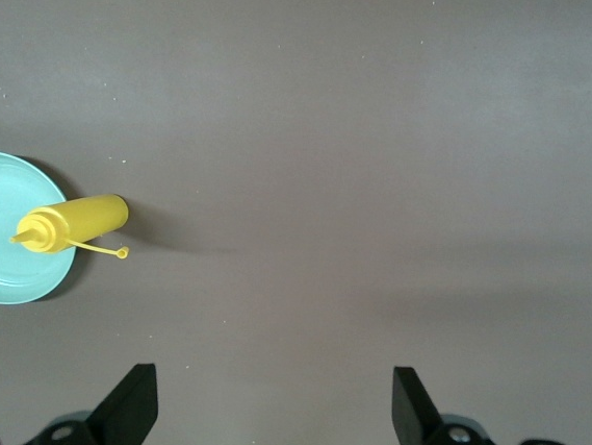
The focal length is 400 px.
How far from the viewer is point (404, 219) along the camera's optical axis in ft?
1.722

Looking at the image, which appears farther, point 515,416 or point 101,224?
point 515,416

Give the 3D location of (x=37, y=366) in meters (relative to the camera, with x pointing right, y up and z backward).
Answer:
(-0.370, -0.206, -0.578)

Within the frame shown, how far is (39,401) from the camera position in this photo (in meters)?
0.588

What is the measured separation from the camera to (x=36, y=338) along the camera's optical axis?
0.571 m

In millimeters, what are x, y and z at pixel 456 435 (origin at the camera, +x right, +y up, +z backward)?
(41, -55, -101)

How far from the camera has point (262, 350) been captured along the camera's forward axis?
22.17 inches

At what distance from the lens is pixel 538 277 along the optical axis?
0.534 metres

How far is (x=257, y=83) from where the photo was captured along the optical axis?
1.641ft

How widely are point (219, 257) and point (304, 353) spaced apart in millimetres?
180

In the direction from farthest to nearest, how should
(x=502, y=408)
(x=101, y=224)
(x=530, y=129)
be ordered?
1. (x=502, y=408)
2. (x=530, y=129)
3. (x=101, y=224)

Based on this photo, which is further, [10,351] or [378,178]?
[10,351]

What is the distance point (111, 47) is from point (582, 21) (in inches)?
22.50

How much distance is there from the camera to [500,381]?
56.2 centimetres

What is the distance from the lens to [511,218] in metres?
0.521

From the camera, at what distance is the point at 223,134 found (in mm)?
512

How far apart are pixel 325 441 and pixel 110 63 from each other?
59.2 cm

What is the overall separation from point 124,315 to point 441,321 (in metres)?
0.440

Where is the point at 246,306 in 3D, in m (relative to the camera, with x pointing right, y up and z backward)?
(-0.068, -0.116, -0.552)

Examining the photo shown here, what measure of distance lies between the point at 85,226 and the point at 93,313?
18.7 centimetres

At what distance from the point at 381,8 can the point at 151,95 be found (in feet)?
0.984

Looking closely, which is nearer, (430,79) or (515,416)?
(430,79)

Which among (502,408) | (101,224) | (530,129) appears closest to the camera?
(101,224)
